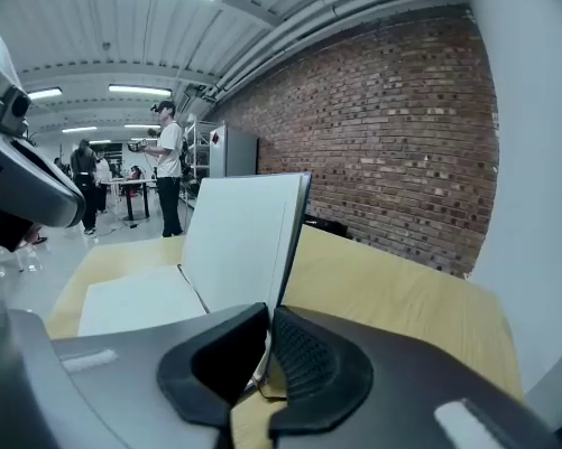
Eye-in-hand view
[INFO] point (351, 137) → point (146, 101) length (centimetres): 2193
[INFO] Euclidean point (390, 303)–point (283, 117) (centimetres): 1053
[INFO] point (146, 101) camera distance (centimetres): 1314
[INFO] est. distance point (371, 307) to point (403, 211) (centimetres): 590
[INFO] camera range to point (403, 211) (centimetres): 551
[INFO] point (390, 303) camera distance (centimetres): 117
